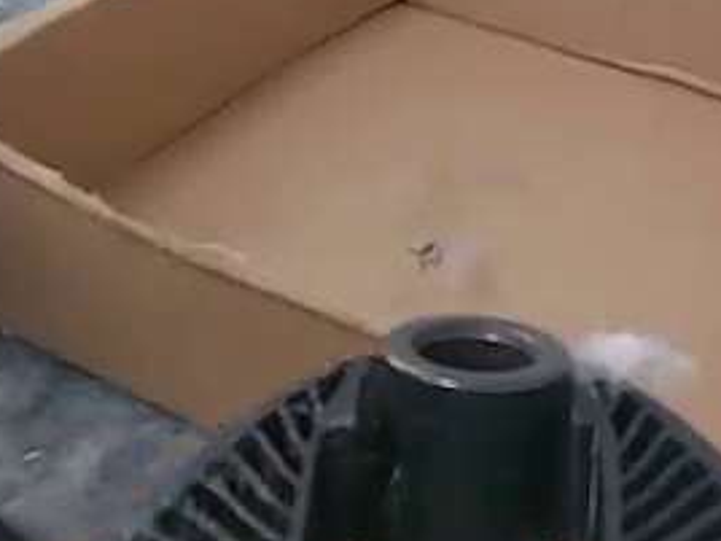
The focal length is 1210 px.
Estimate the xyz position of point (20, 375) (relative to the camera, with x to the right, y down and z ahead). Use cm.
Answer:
(-5.7, 1.7, 22.1)

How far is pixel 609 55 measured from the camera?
0.970 feet

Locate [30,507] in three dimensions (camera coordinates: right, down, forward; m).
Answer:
(-0.049, 0.035, 0.199)

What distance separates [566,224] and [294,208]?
0.184 ft

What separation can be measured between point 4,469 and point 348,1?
147mm

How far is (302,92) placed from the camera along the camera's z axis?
287 millimetres

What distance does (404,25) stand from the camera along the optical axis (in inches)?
12.32

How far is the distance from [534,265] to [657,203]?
0.118 feet

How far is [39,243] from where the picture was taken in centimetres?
20.2

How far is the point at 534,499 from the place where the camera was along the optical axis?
11.8 centimetres

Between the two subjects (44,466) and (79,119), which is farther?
(79,119)

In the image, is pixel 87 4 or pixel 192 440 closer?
pixel 192 440

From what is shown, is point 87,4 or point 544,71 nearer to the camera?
point 87,4

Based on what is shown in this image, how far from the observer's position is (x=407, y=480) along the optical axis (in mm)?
117

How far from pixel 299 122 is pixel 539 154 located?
5.5cm

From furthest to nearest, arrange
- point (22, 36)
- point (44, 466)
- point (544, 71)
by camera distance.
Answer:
point (544, 71) > point (22, 36) > point (44, 466)

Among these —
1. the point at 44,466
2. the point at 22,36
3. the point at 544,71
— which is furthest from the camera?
the point at 544,71

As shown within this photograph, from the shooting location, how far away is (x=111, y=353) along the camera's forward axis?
20.7 centimetres

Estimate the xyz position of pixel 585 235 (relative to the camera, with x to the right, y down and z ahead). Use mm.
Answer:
(46, -7, 247)

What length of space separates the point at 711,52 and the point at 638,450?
0.19 metres

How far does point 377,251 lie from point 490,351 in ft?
0.40

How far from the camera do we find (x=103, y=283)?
19.7cm

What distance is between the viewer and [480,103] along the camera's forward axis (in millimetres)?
285
